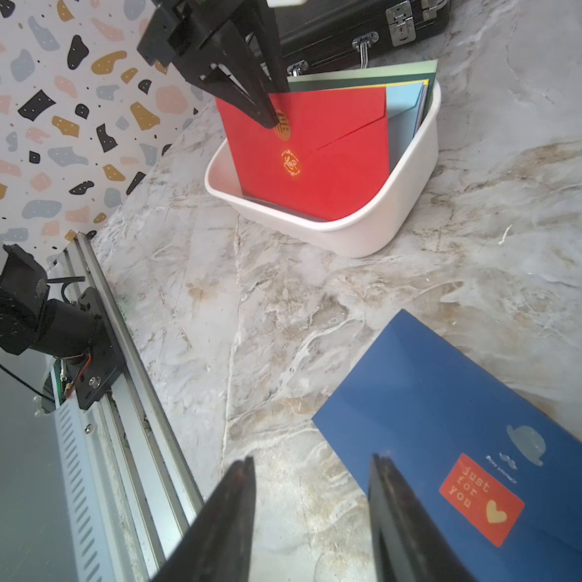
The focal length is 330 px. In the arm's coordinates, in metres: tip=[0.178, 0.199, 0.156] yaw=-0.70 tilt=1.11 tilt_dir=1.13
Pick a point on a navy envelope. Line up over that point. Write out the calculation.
Navy envelope: at (417, 407)
Going straight down, the gripper lands at: (419, 499)
Gap right in the image ≈ 0.008 m
Gap up in the image ≈ 0.051 m
Image right, in the arm's axes = (cos(yaw), sin(yaw)) = (cos(-0.70), sin(-0.70)) = (0.765, -0.644)
Image up, in the arm's axes = (-sin(yaw), cos(yaw)) = (0.644, 0.765)
Move = gap right · image right + gap up · image up = 0.008 · (0.765, -0.644) + 0.051 · (0.644, 0.765) = (0.039, 0.034) m
New position = tip + move = (0.178, 0.199) + (0.039, 0.034) = (0.217, 0.233) m
Length of the move = √(0.039² + 0.034²) = 0.052 m
Lined up to begin with (within 0.02 m)? 0.052 ≥ 0.02, so no
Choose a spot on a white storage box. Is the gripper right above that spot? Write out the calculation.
White storage box: at (355, 235)
Going straight down, the gripper lands at: (419, 499)
Gap right in the image ≈ -0.011 m
Gap up in the image ≈ 0.167 m
Image right, in the arm's axes = (cos(yaw), sin(yaw)) = (cos(-0.70), sin(-0.70)) = (0.765, -0.644)
Image up, in the arm's axes = (-sin(yaw), cos(yaw)) = (0.644, 0.765)
Move = gap right · image right + gap up · image up = -0.011 · (0.765, -0.644) + 0.167 · (0.644, 0.765) = (0.099, 0.135) m
New position = tip + move = (0.178, 0.199) + (0.099, 0.135) = (0.277, 0.334) m
Length of the move = √(0.099² + 0.135²) = 0.167 m
Lined up (within 0.02 m)? 0.167 ≥ 0.02, so no
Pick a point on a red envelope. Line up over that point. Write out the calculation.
Red envelope: at (314, 166)
Going straight down, the gripper lands at: (419, 499)
Gap right in the image ≈ -0.041 m
Gap up in the image ≈ 0.245 m
Image right, in the arm's axes = (cos(yaw), sin(yaw)) = (cos(-0.70), sin(-0.70)) = (0.765, -0.644)
Image up, in the arm's axes = (-sin(yaw), cos(yaw)) = (0.644, 0.765)
Move = gap right · image right + gap up · image up = -0.041 · (0.765, -0.644) + 0.245 · (0.644, 0.765) = (0.126, 0.214) m
New position = tip + move = (0.178, 0.199) + (0.126, 0.214) = (0.304, 0.413) m
Length of the move = √(0.126² + 0.214²) = 0.248 m
Lined up to begin with (within 0.02 m)? 0.248 ≥ 0.02, so no
